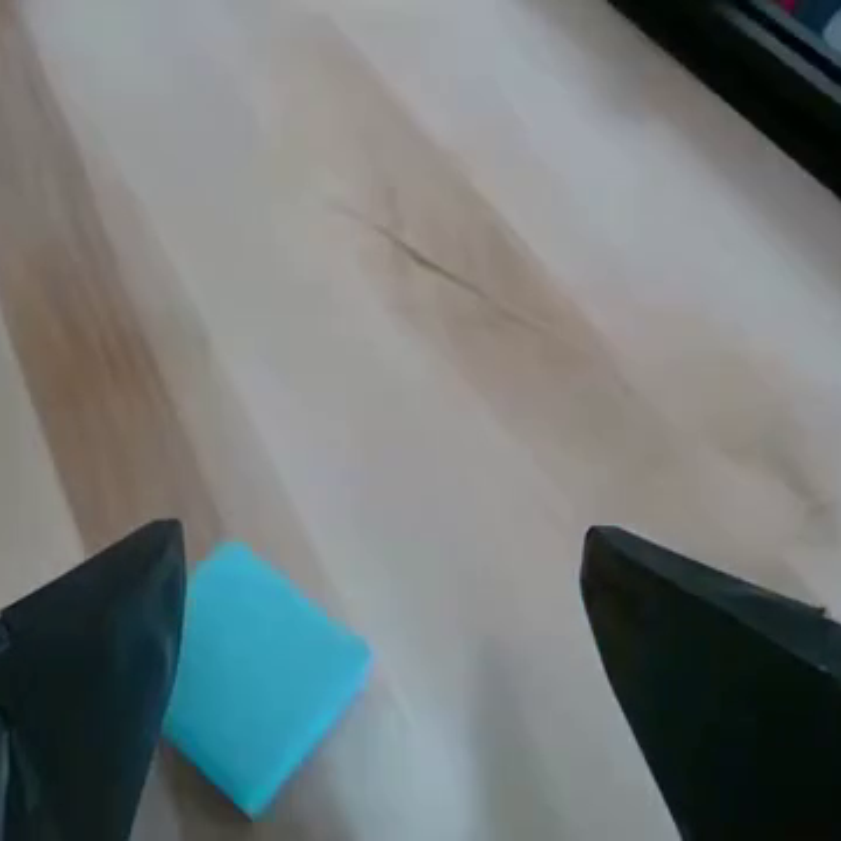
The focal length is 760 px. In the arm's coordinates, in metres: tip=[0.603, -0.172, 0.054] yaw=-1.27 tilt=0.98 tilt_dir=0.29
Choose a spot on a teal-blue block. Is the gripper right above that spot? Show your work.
Teal-blue block: pixel (269, 678)
Where the gripper would land: (374, 656)
Error right in the image ≈ -0.019 m
Error up in the image ≈ -0.010 m
Image right, in the arm's axes = (cos(yaw), sin(yaw)) = (cos(-1.27), sin(-1.27)) = (0.296, -0.955)
Image up, in the arm's axes = (-sin(yaw), cos(yaw)) = (0.955, 0.296)
Move = error right × image right + error up × image up = -0.019 × (0.296, -0.955) + (-0.010) × (0.955, 0.296) = (-0.015, 0.015) m
New position = tip + move = (0.603, -0.172) + (-0.015, 0.015) = (0.588, -0.157) m
Length of the move = √((-0.015)² + 0.015²) = 0.021 m
Lined up (within 0.02 m)? 0.021 ≥ 0.02, so no
